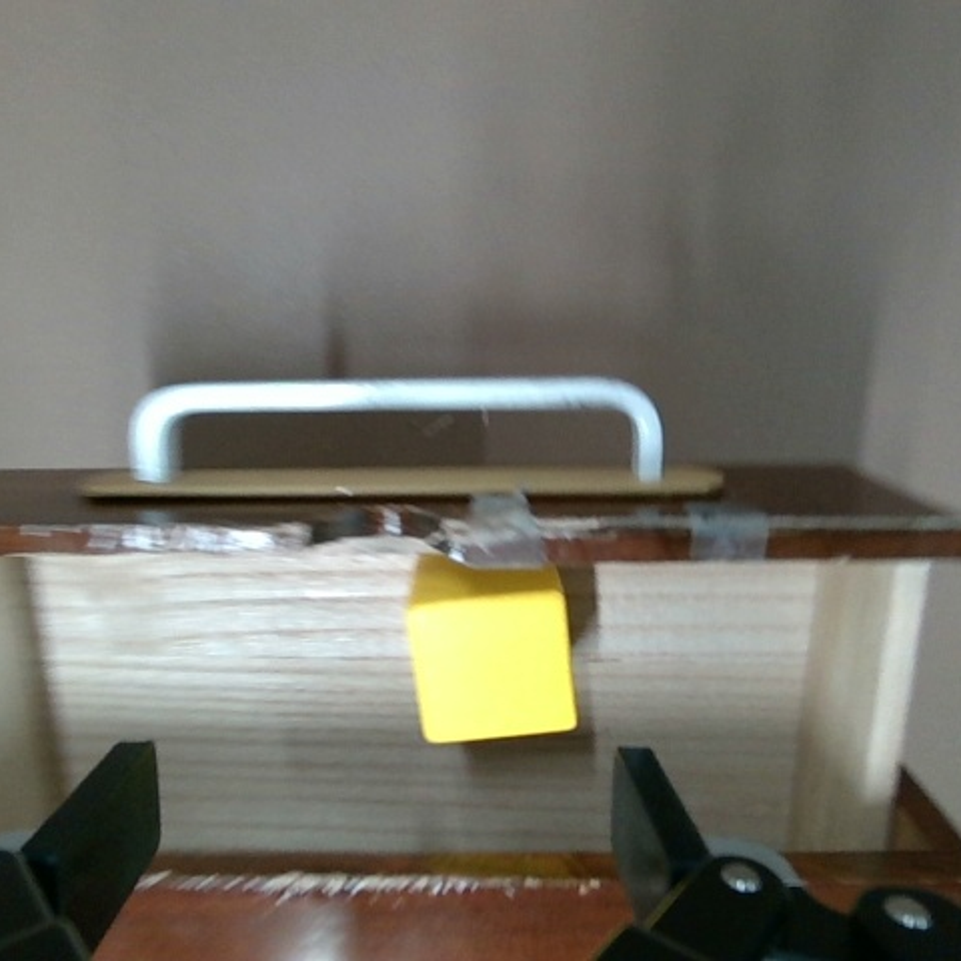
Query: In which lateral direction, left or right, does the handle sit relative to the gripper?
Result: Left
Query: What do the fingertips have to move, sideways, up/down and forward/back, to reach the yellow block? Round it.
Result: 2 centimeters right / 1 centimeter up / 7 centimeters forward
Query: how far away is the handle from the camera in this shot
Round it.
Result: 24 centimeters
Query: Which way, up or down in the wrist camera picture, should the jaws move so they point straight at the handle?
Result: Up
